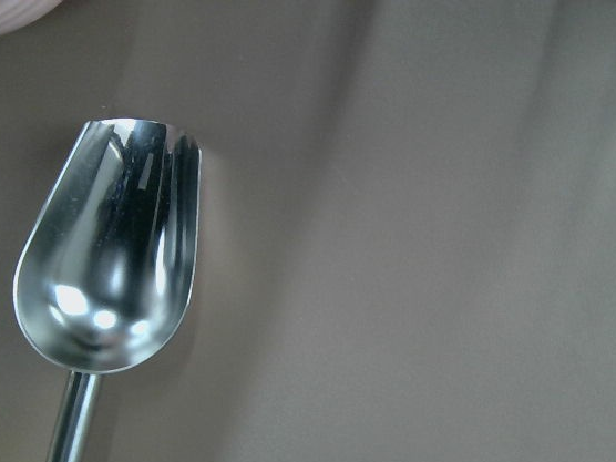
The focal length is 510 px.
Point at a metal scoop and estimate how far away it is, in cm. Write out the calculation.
Pixel: (109, 266)
Opposite edges: (14, 289), (155, 352)
Size in pixels = √((155 - 14)² + (352 - 289)²) = 154 px
Real size ≈ 8.4 cm
Distance = focal length × real size / size in pixels = 510 × 8.4 / 154 = 27.8 cm
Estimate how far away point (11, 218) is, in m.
0.318
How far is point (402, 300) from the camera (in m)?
0.308
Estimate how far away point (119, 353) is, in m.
0.284
